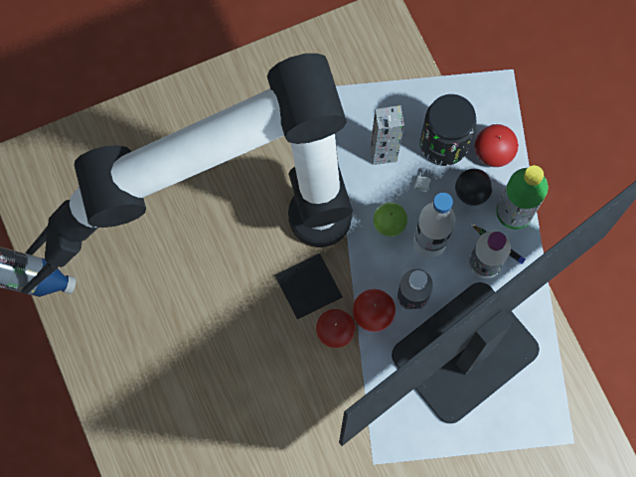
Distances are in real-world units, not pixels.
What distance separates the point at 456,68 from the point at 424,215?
1.14 metres

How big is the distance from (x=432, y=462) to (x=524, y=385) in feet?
0.69

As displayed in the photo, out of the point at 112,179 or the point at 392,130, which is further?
the point at 392,130

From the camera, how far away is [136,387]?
207.9 cm

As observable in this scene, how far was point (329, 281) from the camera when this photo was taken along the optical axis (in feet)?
6.98

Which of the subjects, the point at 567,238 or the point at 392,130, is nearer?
the point at 567,238

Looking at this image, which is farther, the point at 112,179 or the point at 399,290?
the point at 399,290

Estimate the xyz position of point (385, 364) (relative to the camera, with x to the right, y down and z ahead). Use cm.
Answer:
(11.7, 21.9, 209.1)

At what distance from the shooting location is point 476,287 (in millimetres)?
2120

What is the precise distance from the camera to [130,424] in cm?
206.0

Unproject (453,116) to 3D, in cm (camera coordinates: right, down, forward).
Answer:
(23.4, -21.0, 207.5)

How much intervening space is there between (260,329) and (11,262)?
44.4 cm

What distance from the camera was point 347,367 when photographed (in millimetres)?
2090

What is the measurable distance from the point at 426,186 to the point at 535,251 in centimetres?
22.6

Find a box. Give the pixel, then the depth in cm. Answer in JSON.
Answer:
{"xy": [387, 134], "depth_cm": 205.3}

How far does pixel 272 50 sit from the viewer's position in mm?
2259

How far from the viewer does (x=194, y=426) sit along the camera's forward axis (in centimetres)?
206.0

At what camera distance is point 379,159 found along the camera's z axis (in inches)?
85.37
